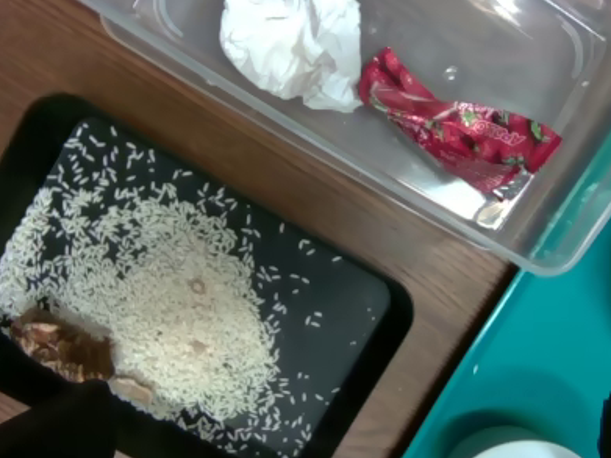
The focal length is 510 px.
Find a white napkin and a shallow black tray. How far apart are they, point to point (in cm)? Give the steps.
White napkin: at (291, 10), depth: about 30.6 cm
Shallow black tray: at (344, 354), depth: about 36.5 cm
Offset in the image plane: about 22.4 cm
Depth offset = 36.5 - 30.6 = 5.9 cm
Distance = sqrt(offset in the image plane^2 + depth offset^2) = sqrt(22.4^2 + 5.9^2) = 23.2 cm
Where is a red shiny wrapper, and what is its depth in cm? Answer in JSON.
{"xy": [486, 143], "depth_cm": 30.6}
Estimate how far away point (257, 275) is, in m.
0.354
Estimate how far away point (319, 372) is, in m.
0.365
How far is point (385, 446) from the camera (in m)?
0.376
